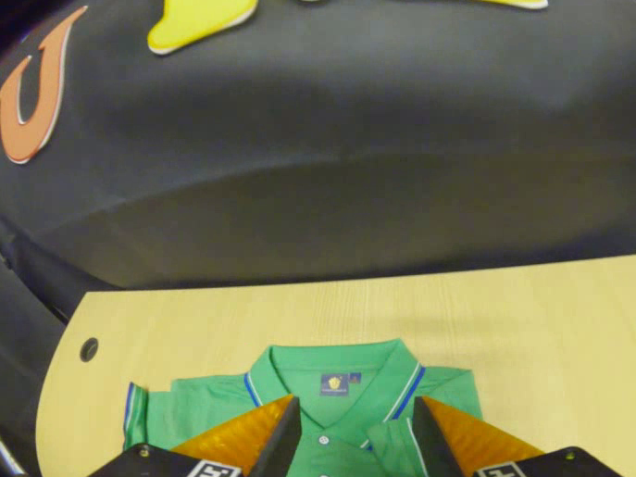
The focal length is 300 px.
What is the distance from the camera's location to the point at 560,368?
0.640 ft

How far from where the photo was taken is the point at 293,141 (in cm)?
24.9

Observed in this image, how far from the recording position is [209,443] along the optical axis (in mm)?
81

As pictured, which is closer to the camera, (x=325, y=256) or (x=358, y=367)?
(x=358, y=367)

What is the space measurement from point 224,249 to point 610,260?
548 millimetres

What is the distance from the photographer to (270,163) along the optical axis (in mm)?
267

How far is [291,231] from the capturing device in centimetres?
32.6

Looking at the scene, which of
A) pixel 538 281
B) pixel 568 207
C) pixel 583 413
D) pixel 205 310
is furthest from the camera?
pixel 205 310

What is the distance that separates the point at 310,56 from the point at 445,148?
0.144m

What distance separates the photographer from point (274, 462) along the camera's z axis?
0.078m

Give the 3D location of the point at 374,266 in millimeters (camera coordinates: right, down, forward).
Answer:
(68, 38, 354)

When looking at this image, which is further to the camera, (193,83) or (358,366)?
(358,366)

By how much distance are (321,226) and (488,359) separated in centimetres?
23.4

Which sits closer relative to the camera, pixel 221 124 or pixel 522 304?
pixel 221 124

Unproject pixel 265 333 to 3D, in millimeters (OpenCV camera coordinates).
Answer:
(-65, 125, 330)

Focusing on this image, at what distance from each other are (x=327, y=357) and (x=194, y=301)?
228 millimetres

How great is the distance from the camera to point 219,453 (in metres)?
0.074

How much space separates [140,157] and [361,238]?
27.1 cm

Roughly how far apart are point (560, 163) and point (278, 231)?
31.0 centimetres

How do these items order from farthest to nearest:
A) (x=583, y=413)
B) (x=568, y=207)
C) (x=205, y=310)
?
(x=205, y=310) → (x=568, y=207) → (x=583, y=413)

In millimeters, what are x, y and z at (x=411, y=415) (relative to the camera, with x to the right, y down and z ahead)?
(79, 176, 209)

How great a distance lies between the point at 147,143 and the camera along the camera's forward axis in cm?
26.2

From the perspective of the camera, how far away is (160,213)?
324mm
